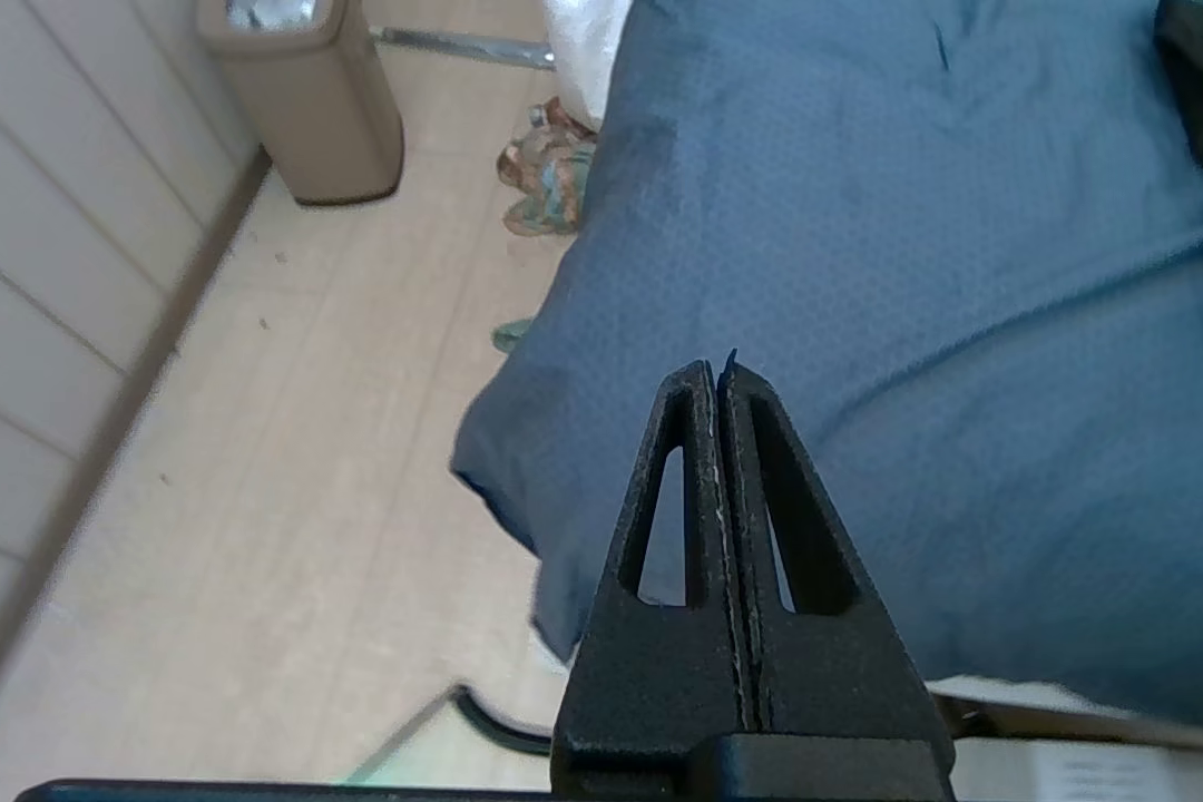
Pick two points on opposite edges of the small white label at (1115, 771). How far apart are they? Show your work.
Physical size ≈ 10.3 cm
Edges: (1035, 771), (1170, 771)
Size in the image = 1170 - 1035 = 135 px
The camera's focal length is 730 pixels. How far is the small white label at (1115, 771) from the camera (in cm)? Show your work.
Depth = focal length × physical size / size in the image = 730 × 10.3 / 135 = 55.7 cm
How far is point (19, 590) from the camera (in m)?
0.858
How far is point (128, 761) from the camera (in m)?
0.795
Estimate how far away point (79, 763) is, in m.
0.795
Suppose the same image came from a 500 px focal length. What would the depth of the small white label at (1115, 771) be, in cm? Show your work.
Depth = focal length × physical size / size in the image = 500 × 10.3 / 135 = 38.1 cm
